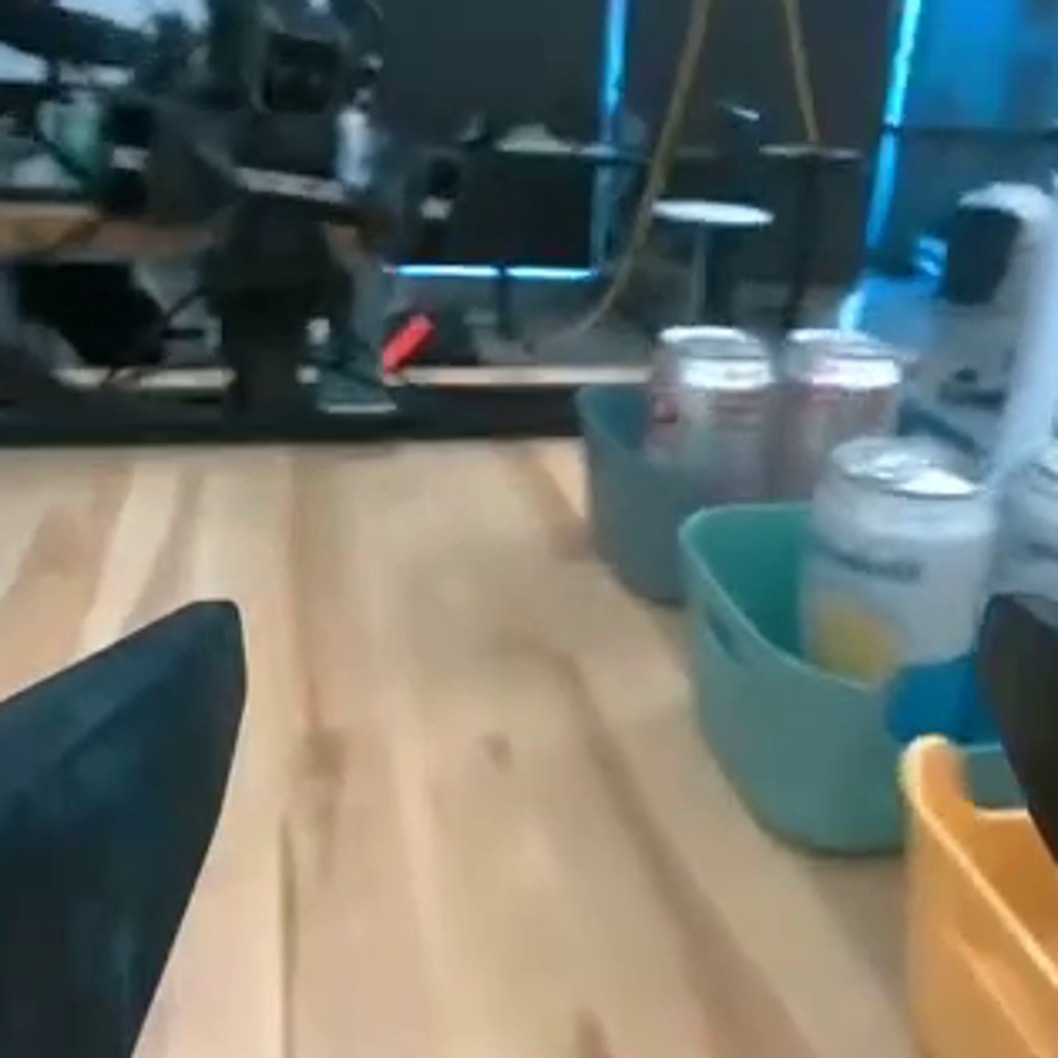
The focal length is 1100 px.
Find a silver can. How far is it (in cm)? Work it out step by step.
Position in the image: (905, 515)
Edge pixels: (808, 552), (989, 572)
Span in pixels = √((989 - 808)² + (572 - 552)²) = 182 px
Physical span ≈ 6.2 cm
Depth = focal length · physical span / span in pixels = 1100 · 6.2 / 182 = 37.5 cm
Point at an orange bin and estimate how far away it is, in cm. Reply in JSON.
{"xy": [1002, 958], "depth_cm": 24.9}
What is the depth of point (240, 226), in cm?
56.5
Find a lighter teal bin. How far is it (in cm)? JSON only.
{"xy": [807, 730], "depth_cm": 35.8}
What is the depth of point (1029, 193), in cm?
439.8
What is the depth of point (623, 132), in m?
3.982
